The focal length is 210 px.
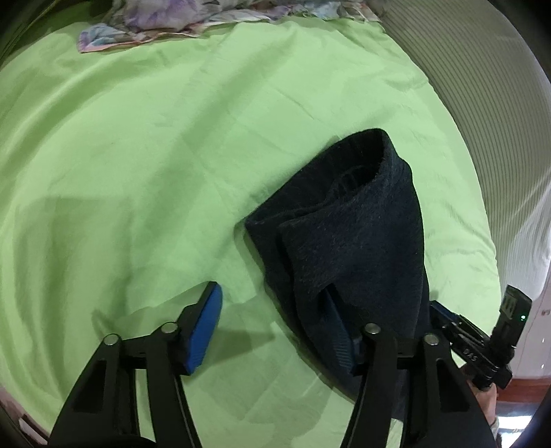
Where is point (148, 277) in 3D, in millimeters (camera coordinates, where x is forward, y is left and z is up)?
(121, 81, -31)

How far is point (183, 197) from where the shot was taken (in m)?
0.133

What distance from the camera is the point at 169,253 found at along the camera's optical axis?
0.127 m

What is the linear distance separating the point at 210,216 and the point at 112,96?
144 millimetres

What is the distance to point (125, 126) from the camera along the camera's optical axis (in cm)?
12.0

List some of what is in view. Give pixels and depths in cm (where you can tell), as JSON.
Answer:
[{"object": "floral blanket", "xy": [193, 17]}, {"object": "white striped cover", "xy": [499, 120]}, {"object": "green bed sheet", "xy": [155, 155], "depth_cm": 12.7}]

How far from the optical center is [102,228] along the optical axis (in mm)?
111

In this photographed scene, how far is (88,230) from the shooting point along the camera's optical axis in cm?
10.6

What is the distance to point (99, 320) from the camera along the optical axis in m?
0.102

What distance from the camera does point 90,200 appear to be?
0.108 m

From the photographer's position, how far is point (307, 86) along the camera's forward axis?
0.547 feet

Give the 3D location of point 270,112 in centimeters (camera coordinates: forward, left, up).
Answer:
(15.2, 0.1, 9.5)
